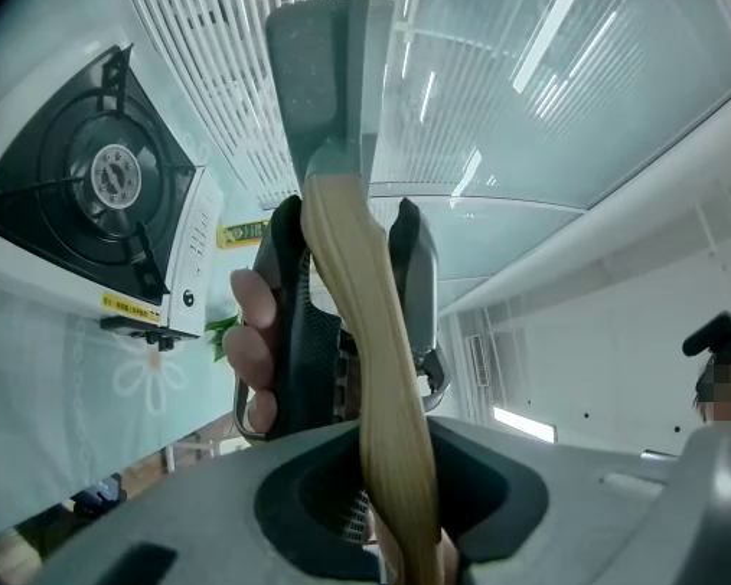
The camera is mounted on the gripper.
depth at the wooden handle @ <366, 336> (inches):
3.2
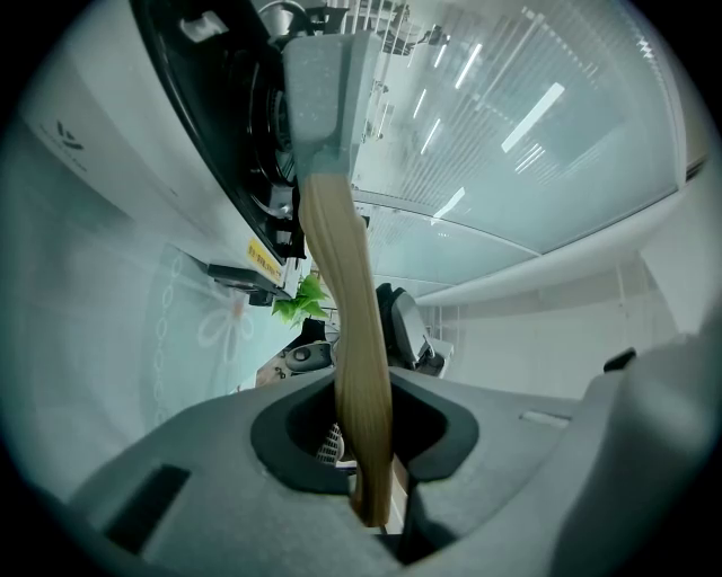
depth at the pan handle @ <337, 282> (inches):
3.2
